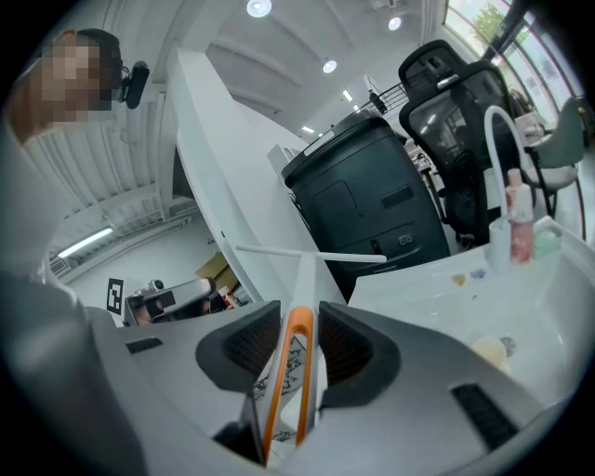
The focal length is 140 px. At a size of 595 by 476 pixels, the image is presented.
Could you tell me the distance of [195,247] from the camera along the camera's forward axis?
303.3cm

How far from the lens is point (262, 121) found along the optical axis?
2.183 m

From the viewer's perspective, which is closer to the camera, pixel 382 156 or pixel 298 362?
pixel 382 156

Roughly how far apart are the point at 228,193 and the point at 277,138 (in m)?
2.344

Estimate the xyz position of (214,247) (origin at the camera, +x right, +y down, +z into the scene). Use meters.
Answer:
(-2.131, 0.316, 3.304)

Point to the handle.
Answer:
[295, 367]

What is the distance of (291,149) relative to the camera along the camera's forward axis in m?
1.930

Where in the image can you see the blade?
[312,257]

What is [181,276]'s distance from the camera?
8.664 ft

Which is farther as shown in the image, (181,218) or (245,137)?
(181,218)

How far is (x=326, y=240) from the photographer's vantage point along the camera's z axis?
61.5cm

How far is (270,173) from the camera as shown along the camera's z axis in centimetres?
53.6

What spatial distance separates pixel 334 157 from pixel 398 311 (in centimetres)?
53.0

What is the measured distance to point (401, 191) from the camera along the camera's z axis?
0.401 m

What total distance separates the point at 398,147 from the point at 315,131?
19.794 feet

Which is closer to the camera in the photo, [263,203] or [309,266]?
[309,266]

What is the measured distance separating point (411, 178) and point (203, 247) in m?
3.934

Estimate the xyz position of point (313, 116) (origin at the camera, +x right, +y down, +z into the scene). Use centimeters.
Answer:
(69.1, -479.9, 460.8)

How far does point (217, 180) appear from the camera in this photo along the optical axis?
415 millimetres
